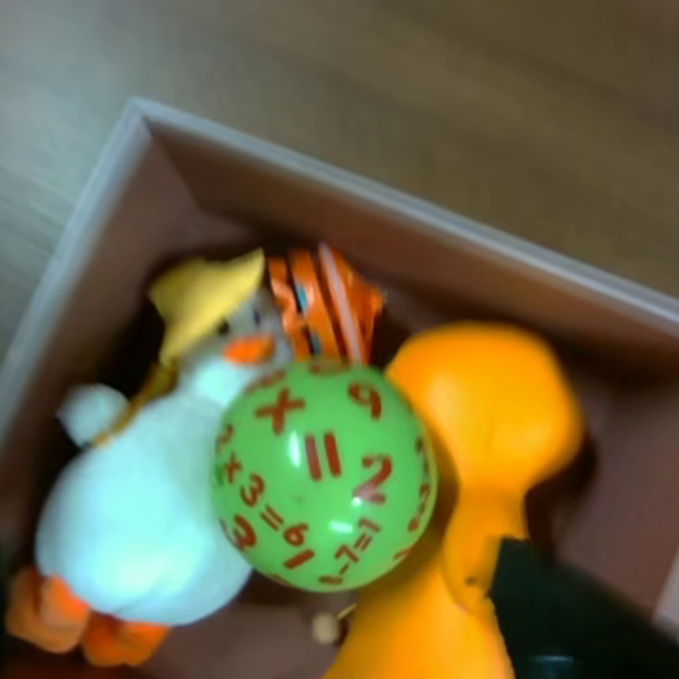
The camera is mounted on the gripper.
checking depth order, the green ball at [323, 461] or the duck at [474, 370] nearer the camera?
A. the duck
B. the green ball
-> B
